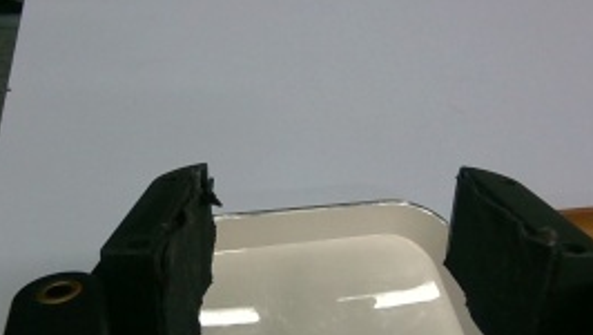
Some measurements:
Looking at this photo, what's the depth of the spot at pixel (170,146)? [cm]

24.6 cm.

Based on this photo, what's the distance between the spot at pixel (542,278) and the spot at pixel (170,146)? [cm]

20.2 cm.

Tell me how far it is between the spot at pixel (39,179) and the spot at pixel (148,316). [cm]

17.8 cm.

